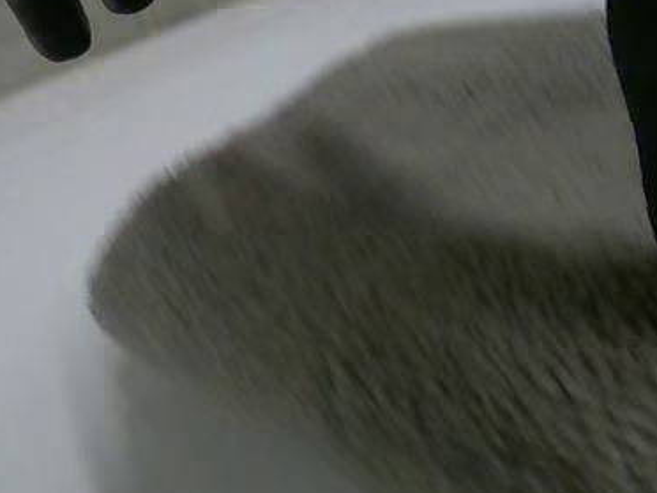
Which one is more distant from the lens: the point at column 43, row 175 or the point at column 48, row 446?
The point at column 43, row 175
please estimate depth for the point at column 145, row 89
51.0 cm
At what distance from the camera does the point at column 334, row 23 appear?
50.9 cm
Determine whether the point at column 428, row 9 is located at a distance greater than 100 cm from the camera. Answer yes or no.
No
Does the point at column 133, row 115 or the point at column 23, row 352 sit farther from the camera?
The point at column 133, row 115
